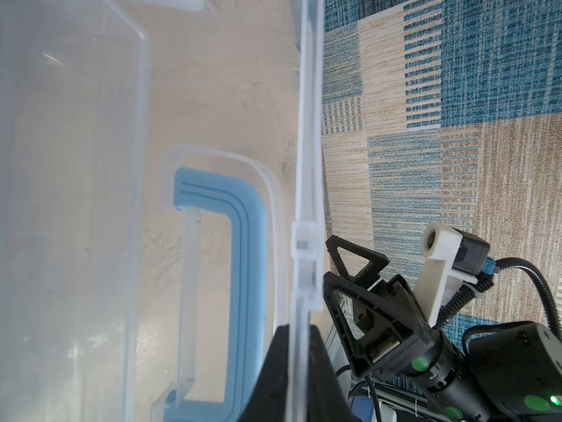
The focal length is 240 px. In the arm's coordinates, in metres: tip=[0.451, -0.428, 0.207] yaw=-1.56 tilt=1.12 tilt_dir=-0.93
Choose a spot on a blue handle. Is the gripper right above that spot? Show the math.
Blue handle: at (246, 237)
Spot straight below the gripper: (94, 285)
Error right in the picture ≈ 0.004 m
Error up in the picture ≈ 0.037 m
Picture right, in the arm's axes = (cos(yaw), sin(yaw)) = (cos(-1.56), sin(-1.56)) = (0.011, -1.000)
Picture up, in the arm's axes = (-sin(yaw), cos(yaw)) = (1.000, 0.011)
Move = error right × picture right + error up × picture up = 0.004 × (0.011, -1.000) + 0.037 × (1.000, 0.011) = (0.037, -0.004) m
New position = tip + move = (0.451, -0.428) + (0.037, -0.004) = (0.488, -0.432) m
Length of the move = √(0.037² + (-0.004)²) = 0.037 m
Lined up (within 0.02 m)? 0.037 ≥ 0.02, so no
